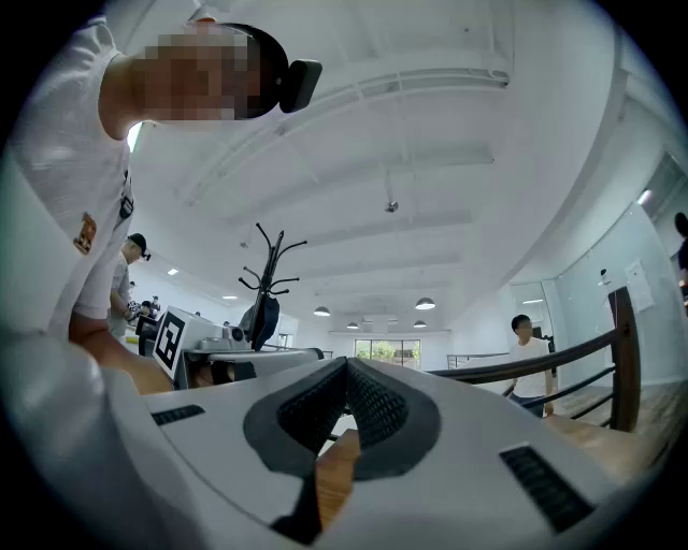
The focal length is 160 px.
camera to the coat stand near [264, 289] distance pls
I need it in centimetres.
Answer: 86.9cm
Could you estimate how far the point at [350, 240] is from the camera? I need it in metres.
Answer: 4.091m
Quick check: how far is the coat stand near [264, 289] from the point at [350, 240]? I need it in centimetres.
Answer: 342.4cm
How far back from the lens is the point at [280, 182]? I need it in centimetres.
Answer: 276.7cm
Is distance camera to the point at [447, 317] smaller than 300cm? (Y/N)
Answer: N
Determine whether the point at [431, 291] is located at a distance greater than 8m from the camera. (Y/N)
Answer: N
